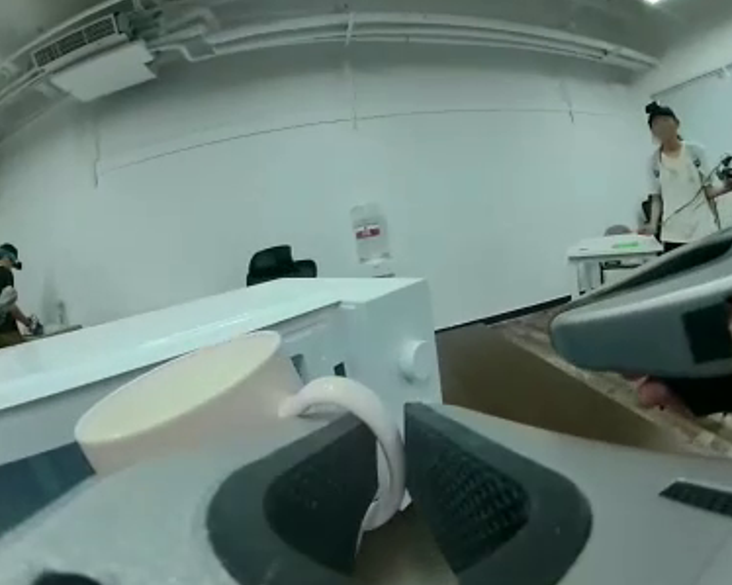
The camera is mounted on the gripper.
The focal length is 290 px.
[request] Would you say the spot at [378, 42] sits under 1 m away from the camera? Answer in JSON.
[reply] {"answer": false}
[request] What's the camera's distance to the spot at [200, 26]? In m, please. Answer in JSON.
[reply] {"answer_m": 1.68}
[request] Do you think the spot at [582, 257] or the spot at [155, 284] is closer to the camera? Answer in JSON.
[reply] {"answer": "spot at [582, 257]"}
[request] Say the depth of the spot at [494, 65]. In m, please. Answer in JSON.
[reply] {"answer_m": 2.45}
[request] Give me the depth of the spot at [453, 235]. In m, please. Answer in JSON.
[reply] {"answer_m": 2.68}
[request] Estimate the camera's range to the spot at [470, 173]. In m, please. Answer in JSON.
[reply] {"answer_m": 2.61}
